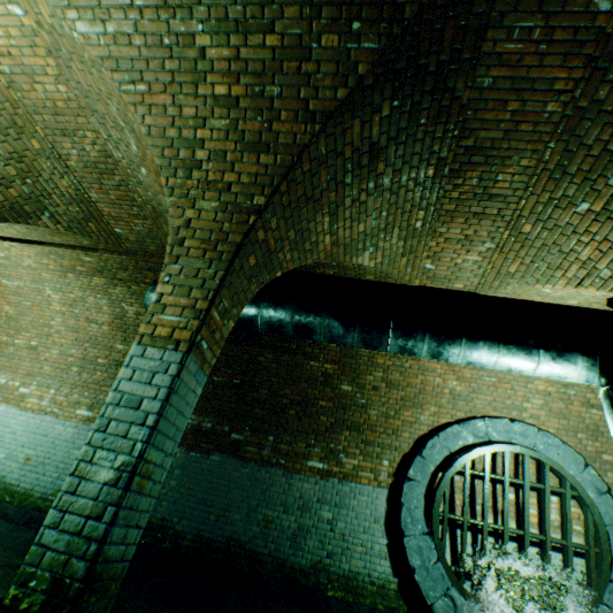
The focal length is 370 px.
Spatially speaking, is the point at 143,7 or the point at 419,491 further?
the point at 419,491

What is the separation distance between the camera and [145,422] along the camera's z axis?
99.5 inches

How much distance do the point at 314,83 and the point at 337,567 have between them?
6.85 metres

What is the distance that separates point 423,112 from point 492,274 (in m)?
2.62

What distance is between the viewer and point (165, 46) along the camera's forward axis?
3.15m

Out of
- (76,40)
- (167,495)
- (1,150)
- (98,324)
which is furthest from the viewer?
(98,324)

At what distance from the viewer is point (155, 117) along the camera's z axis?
337 centimetres

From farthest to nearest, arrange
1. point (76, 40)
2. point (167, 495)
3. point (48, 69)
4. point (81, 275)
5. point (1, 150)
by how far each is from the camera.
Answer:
point (81, 275) > point (167, 495) > point (1, 150) > point (48, 69) > point (76, 40)

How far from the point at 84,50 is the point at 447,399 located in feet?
23.6

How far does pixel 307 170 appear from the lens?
131 inches

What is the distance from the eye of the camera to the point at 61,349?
8.50 meters

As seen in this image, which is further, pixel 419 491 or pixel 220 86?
pixel 419 491

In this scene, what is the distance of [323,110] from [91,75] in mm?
2516

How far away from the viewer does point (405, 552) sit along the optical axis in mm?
6073

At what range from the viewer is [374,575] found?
6.03 meters

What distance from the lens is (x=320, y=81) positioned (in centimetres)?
297

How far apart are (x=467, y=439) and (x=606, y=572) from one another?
7.93 ft

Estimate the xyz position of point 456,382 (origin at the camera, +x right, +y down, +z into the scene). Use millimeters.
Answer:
(2767, 1385, 6814)

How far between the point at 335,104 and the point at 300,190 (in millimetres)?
784

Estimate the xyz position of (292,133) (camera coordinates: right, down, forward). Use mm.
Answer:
(-115, -1499, 3130)

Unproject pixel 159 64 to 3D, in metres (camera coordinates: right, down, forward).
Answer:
(-1.31, -2.16, 3.22)

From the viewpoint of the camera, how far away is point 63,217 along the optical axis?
19.2 feet

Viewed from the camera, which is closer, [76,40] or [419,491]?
[76,40]
